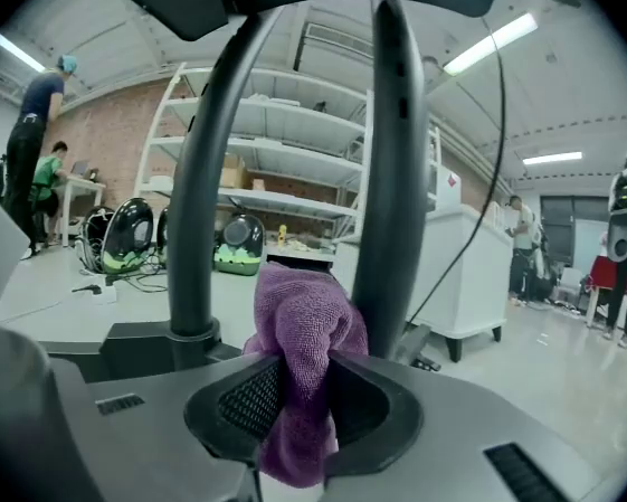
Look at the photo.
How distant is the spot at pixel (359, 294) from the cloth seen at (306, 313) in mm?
53

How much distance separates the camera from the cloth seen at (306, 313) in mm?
95

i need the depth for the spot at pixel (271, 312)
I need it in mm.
107

